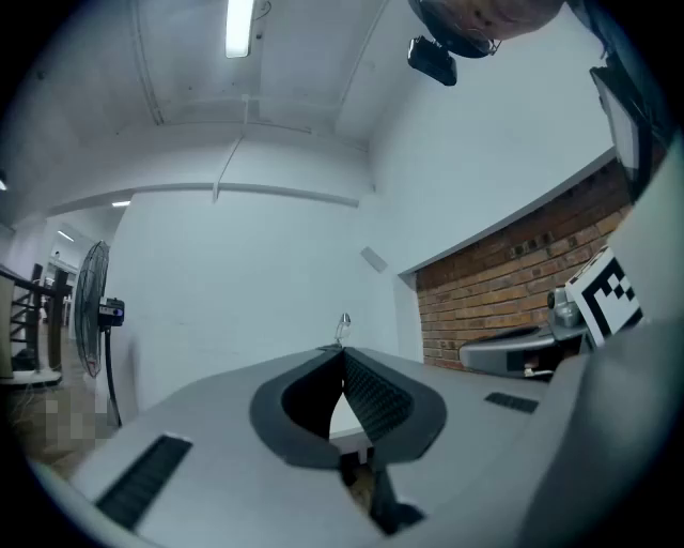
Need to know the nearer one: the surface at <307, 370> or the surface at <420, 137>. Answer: The surface at <307, 370> is nearer.
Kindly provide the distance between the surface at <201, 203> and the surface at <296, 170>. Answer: Straight line: 831 mm.
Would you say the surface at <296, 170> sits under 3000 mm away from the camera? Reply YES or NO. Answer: YES
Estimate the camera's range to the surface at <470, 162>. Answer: I'd say 585 mm.
